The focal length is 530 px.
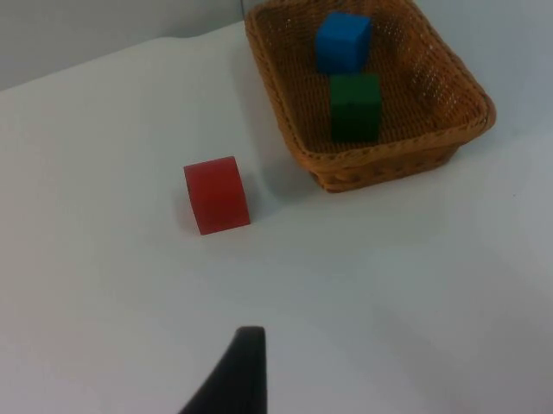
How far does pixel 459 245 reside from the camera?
47.8cm

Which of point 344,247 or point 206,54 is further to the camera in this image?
point 206,54

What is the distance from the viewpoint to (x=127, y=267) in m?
0.490

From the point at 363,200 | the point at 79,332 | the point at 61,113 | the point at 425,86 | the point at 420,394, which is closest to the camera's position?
the point at 420,394

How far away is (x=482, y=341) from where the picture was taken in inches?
16.49

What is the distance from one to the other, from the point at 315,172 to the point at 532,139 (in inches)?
9.72

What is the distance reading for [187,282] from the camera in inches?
18.69

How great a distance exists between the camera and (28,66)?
2.209 feet

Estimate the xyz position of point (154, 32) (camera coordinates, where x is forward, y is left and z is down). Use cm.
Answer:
(72.4, 17.0, -25.0)

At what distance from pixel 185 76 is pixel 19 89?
21.2 cm

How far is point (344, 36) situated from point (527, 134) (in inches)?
8.73

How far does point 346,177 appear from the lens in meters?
0.499

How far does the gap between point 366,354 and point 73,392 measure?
231mm

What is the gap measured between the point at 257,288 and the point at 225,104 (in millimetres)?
262

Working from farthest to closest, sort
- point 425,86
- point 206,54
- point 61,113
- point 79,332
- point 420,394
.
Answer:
point 206,54 > point 61,113 > point 425,86 > point 79,332 > point 420,394

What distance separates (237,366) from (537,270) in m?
0.427

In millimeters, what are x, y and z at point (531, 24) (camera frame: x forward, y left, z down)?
(688, -324, -248)

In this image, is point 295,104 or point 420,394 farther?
point 295,104

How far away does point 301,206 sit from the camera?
0.521 metres

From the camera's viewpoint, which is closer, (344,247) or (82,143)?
(344,247)

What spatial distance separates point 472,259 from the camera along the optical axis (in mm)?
468

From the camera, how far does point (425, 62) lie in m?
0.579

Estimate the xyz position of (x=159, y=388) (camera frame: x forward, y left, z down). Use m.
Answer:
(0.414, 0.093, 0.134)
